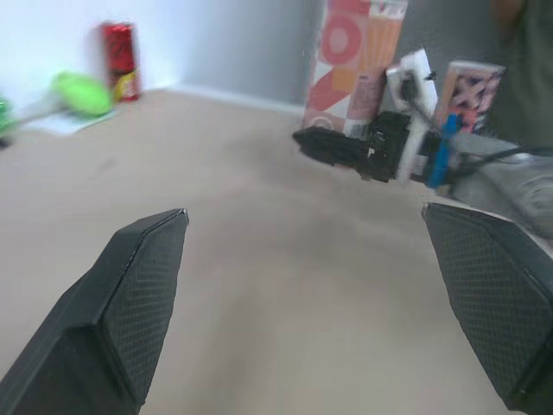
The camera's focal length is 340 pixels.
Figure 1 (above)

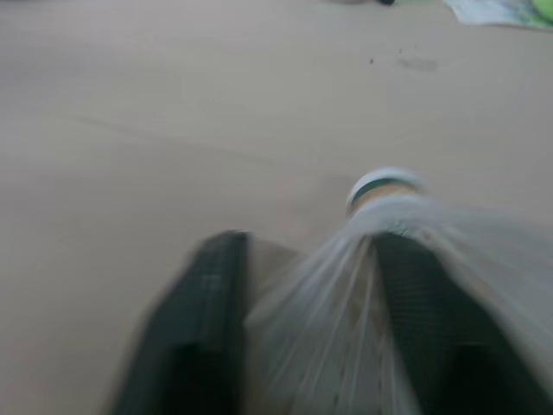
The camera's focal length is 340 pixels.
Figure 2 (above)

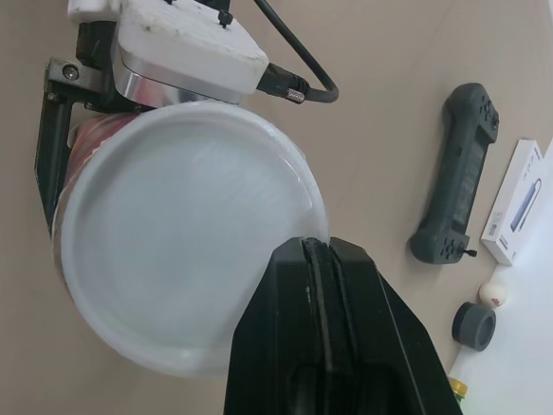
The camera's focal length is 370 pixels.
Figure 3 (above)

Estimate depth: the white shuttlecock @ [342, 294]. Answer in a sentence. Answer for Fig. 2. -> I'd estimate 9 centimetres.
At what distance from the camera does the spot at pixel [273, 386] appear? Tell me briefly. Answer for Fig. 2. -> Looks like 8 centimetres.
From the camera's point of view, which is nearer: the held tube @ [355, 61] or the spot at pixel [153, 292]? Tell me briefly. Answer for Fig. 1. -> Looks like the spot at pixel [153, 292].
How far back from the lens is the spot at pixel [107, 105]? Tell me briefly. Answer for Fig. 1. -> Approximately 61 centimetres.
